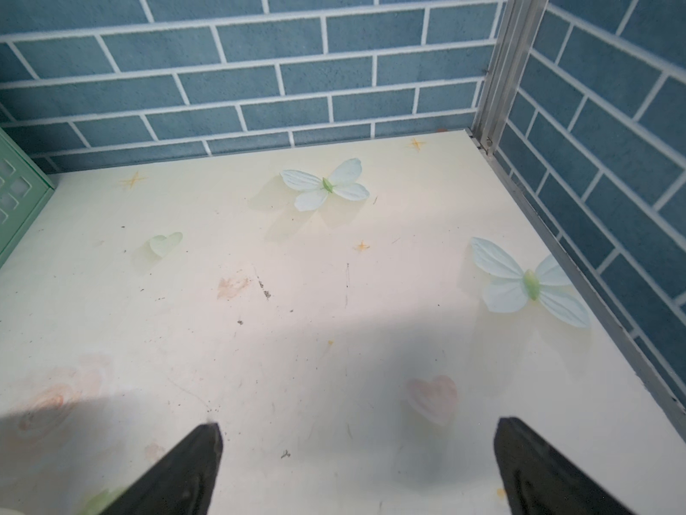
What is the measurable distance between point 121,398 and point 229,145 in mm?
336

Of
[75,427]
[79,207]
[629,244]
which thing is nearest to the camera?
[75,427]

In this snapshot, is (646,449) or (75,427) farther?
(75,427)

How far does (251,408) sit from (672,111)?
15.21 inches

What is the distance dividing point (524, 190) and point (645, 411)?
0.28m

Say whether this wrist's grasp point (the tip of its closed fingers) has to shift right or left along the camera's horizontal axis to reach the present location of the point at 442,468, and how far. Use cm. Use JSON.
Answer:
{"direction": "right", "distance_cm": 6.2}

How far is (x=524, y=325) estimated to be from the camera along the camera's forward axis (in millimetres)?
242

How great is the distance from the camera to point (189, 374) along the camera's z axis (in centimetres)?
22.7

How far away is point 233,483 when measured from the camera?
18.3 centimetres

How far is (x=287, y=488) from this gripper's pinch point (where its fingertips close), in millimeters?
126

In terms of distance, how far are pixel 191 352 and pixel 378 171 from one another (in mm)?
281

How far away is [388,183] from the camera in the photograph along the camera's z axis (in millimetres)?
362

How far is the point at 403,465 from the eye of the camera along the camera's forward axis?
185 millimetres

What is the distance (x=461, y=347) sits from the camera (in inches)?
9.12

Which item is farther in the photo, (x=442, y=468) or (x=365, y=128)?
(x=365, y=128)

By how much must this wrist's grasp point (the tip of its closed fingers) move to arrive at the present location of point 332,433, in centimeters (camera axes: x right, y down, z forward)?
(-0.9, 6.1, 10.5)

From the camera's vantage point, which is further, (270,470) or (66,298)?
(66,298)

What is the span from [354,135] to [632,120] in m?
0.31

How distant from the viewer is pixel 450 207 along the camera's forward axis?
33.4 cm

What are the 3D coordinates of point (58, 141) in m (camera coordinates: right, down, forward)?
(-0.384, -0.146, 0.403)

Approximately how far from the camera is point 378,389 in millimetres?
215

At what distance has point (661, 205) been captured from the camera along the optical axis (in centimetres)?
23.9

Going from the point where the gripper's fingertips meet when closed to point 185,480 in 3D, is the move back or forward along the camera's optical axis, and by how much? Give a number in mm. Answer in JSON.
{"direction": "back", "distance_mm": 19}

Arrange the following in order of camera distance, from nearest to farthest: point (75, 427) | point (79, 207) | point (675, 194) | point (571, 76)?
1. point (75, 427)
2. point (675, 194)
3. point (571, 76)
4. point (79, 207)

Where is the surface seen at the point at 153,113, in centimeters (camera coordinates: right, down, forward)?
(-25.1, -17.8, 39.3)

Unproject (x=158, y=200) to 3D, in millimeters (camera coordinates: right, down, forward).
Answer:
(-222, -63, 356)

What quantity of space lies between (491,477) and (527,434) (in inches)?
5.38
